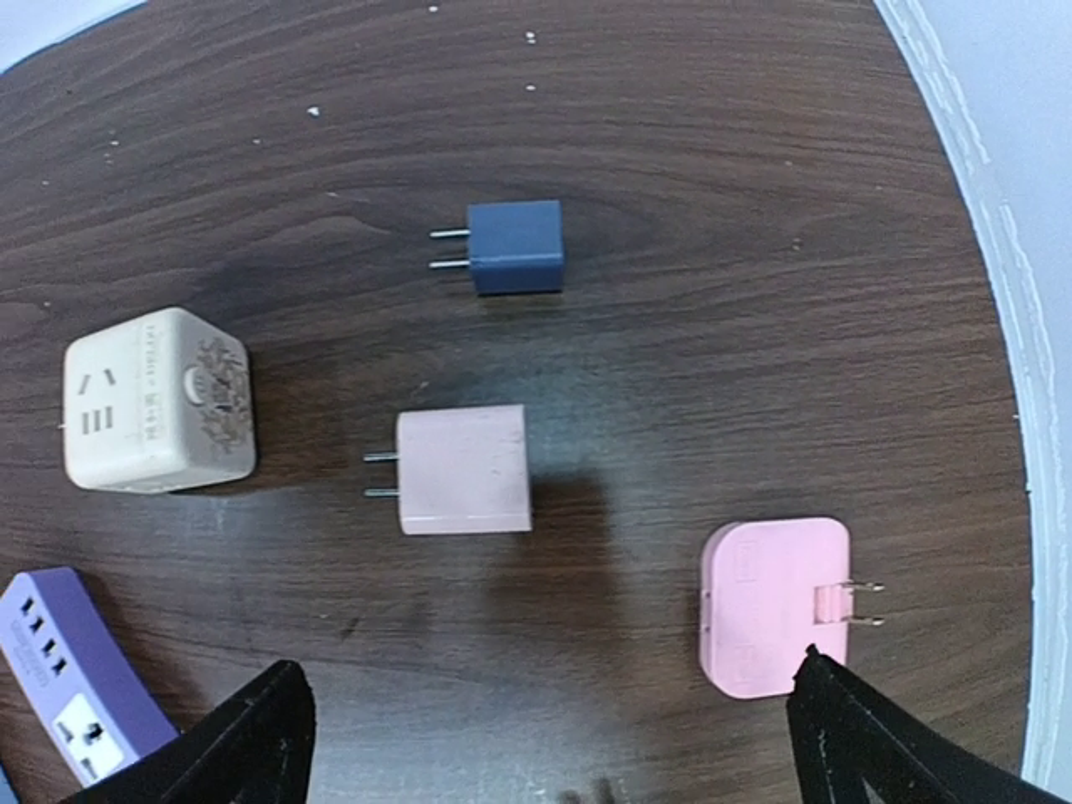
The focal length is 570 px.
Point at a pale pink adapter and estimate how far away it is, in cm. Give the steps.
Pixel: (463, 461)
Endpoints: (445, 411), (449, 533)
Size in the image = √((449 − 445)² + (533 − 411)²) = 122 px
True size ≈ 4.0 cm
Distance from the camera = focal length × true size ÷ size in the image = 570 × 4.0 ÷ 122 = 18.7 cm
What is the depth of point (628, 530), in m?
0.203
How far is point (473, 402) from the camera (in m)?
0.212
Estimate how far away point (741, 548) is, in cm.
18.4
